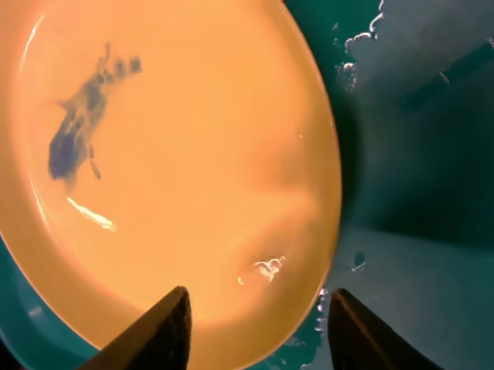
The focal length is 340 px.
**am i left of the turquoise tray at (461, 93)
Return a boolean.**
true

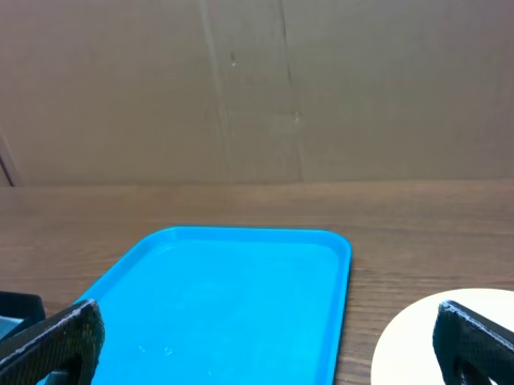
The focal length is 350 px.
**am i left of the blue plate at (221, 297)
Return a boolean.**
false

